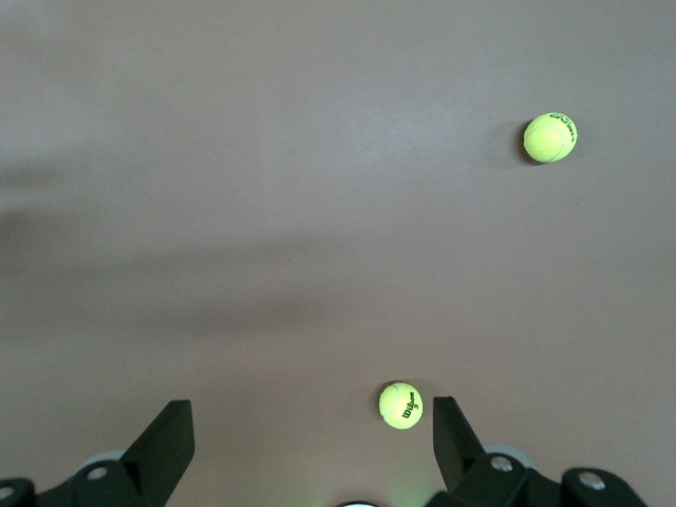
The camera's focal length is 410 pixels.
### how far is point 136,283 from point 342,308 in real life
It comes to 32.8 centimeters.

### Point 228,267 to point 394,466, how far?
Just about 44.5 centimeters.

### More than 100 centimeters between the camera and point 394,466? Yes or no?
No.

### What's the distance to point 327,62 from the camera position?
58.3 centimeters or so.

